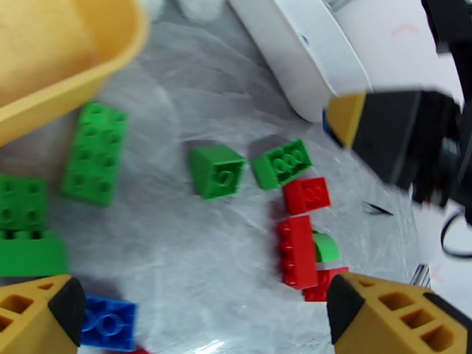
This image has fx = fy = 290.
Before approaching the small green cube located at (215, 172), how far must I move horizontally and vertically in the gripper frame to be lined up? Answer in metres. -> Move the gripper 0.004 metres right and 0.027 metres down.
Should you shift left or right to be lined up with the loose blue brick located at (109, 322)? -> Left for the loose blue brick located at (109, 322).
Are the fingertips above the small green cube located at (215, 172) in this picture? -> No.
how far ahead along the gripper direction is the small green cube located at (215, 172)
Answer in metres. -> About 0.125 metres.
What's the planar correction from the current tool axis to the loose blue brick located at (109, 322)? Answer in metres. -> The sideways and vertical offset from the gripper's axis to the loose blue brick located at (109, 322) is 0.059 metres left and 0.065 metres down.
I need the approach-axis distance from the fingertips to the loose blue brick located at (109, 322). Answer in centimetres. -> 1.8 centimetres more.
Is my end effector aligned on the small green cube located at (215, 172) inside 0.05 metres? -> Yes
